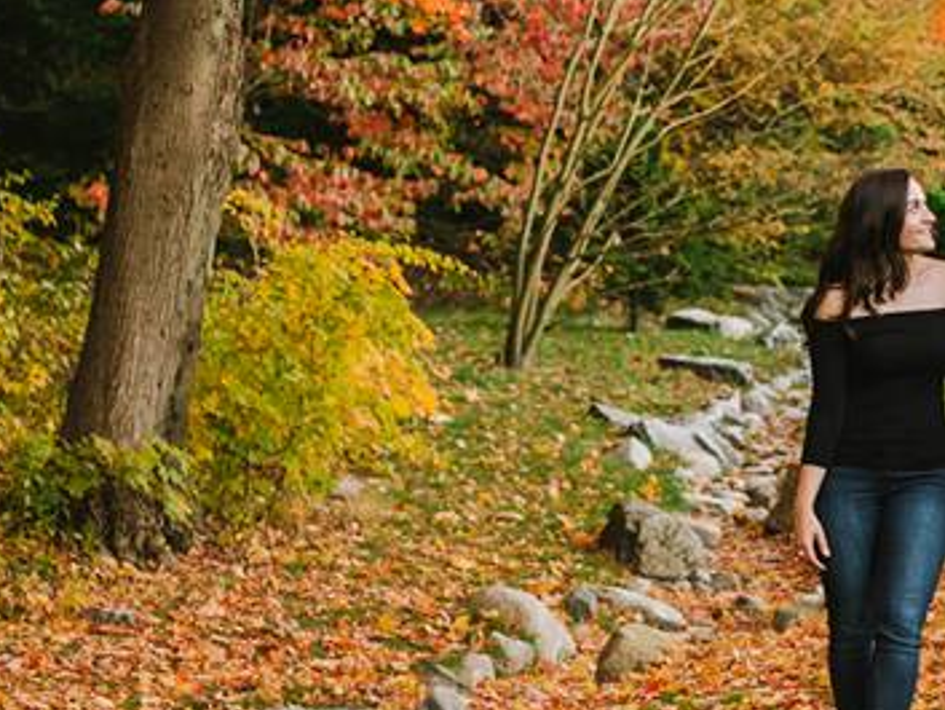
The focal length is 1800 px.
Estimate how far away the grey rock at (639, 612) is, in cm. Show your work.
Opposite edges: (589, 589), (688, 623)
Physical size ≈ 39.6 cm
Size in pixels = √((688 - 589)² + (623 - 589)²) = 105 px
Distance from the camera = focal length × physical size / size in pixels = 1800 × 39.6 / 105 = 678.9 cm
